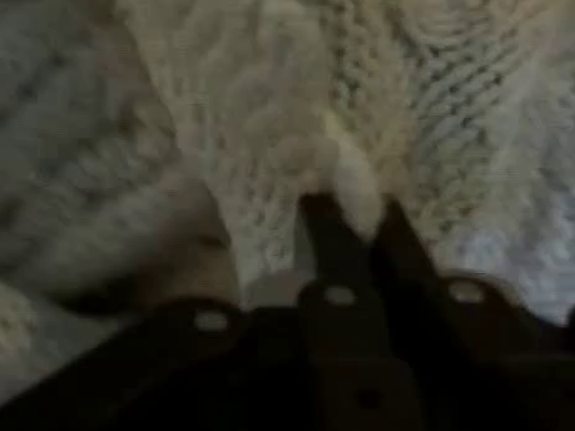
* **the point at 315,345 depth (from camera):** 0.116 metres
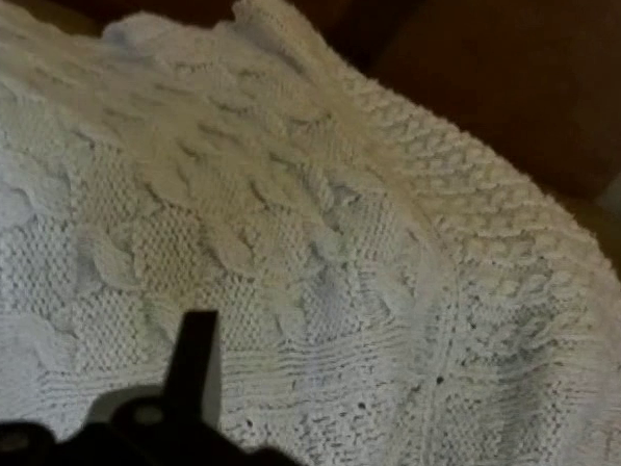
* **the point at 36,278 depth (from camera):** 0.315 metres
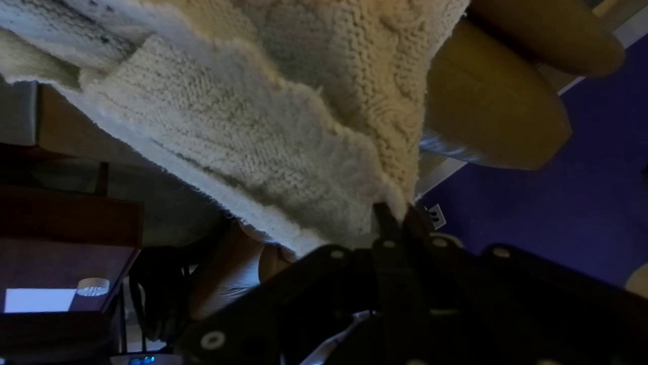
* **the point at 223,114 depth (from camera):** 0.171 metres
